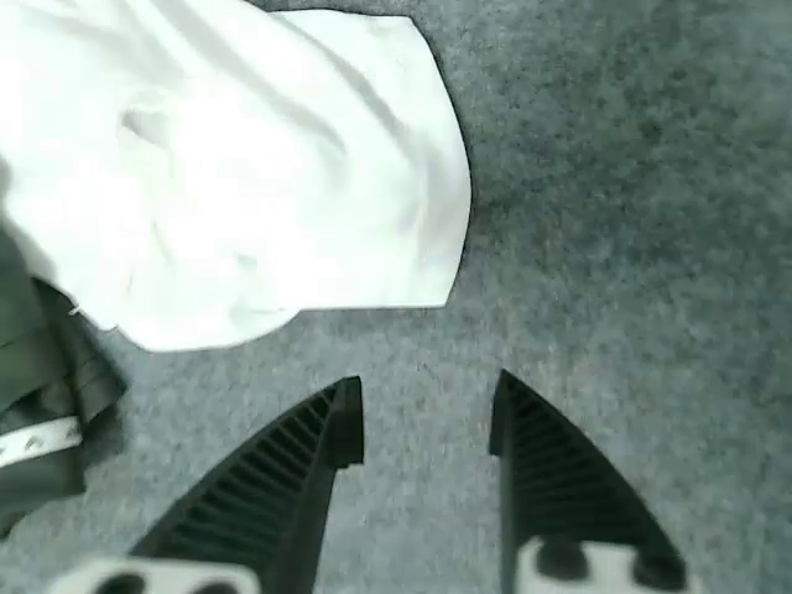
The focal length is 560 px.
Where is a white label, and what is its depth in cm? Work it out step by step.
Position in the image: (62, 433)
Edges: (34, 424), (42, 454)
Apparent span = √((42 - 34)² + (454 - 424)²) = 31 px
Physical span ≈ 1.1 cm
Depth = focal length · physical span / apparent span = 560 · 1.1 / 31 = 19.9 cm
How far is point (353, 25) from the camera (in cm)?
18.3
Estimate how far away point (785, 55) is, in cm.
16.9
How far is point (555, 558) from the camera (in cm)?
7.5
